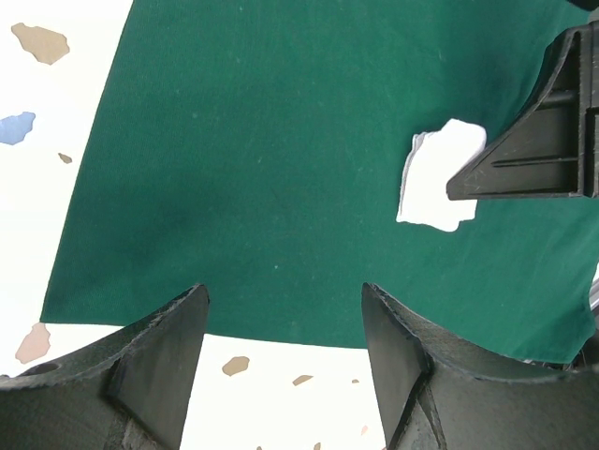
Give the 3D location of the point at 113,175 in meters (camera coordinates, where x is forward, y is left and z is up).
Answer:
(0.177, 0.094, 0.026)

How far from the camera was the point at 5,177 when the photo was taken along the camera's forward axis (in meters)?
0.157

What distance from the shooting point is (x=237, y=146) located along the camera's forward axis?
0.205 meters

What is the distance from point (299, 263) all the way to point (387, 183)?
87mm

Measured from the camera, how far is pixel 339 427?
0.308 metres

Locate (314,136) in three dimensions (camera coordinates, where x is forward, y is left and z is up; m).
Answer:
(0.228, -0.006, 0.057)

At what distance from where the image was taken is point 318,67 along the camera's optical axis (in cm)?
21.9

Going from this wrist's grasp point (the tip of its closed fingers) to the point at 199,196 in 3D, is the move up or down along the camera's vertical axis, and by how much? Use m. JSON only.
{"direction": "up", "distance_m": 0.042}

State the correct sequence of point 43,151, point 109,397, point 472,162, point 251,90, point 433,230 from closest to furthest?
point 109,397
point 43,151
point 251,90
point 472,162
point 433,230

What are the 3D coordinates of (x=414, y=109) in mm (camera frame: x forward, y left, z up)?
(263, -79, 86)

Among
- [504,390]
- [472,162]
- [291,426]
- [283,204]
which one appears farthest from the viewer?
[291,426]

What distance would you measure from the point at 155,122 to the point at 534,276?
1.369ft

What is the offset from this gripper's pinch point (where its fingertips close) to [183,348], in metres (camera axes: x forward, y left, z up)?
(-0.032, 0.031, -0.014)

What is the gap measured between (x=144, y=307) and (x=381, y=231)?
16.9cm

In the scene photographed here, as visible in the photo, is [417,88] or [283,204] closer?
[283,204]

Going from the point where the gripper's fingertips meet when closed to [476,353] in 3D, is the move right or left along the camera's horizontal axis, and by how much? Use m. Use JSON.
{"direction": "right", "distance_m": 0.046}

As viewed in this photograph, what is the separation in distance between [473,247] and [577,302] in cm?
26.0

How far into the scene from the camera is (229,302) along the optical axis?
0.225 metres

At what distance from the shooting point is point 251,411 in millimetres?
256

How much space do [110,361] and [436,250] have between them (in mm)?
282

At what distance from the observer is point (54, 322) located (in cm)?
17.9

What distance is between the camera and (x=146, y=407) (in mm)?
87

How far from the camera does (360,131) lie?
0.803ft

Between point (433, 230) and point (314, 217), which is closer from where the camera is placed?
point (314, 217)

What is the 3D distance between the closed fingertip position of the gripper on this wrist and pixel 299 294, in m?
0.105

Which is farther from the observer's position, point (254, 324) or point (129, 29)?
point (254, 324)

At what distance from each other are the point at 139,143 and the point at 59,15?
60 millimetres
